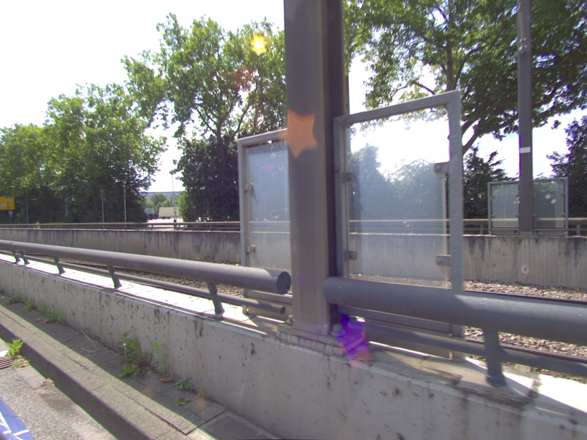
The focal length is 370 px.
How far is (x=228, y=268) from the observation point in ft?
44.6

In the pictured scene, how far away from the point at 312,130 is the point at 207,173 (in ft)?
95.0

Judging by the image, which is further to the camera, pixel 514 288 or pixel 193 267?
pixel 193 267

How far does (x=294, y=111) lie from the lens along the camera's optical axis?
1.97 metres

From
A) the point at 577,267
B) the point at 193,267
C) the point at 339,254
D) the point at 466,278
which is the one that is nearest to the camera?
the point at 577,267

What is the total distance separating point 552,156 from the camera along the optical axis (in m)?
17.2

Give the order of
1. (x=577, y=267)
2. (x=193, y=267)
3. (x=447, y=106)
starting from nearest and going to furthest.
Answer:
1. (x=447, y=106)
2. (x=577, y=267)
3. (x=193, y=267)

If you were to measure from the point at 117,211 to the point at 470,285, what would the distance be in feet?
140

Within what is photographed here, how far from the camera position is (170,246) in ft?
57.2

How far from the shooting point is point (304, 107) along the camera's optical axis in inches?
82.9

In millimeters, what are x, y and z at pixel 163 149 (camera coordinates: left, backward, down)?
(16982, -47096, -8952)

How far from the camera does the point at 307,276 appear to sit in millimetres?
11126

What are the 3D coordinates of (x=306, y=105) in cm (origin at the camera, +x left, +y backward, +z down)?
(-7, -192, -58)

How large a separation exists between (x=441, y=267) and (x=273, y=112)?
29.1ft

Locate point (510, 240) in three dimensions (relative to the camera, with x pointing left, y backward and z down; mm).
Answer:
(-5091, -8794, 469)

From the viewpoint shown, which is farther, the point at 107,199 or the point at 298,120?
the point at 107,199

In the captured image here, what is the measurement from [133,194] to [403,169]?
3451 cm

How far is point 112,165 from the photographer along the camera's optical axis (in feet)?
135

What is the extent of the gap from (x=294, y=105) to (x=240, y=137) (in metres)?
0.69

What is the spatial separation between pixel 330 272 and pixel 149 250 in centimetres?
1112

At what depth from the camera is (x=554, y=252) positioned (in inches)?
327

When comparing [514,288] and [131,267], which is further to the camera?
[131,267]

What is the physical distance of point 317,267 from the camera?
1220 cm
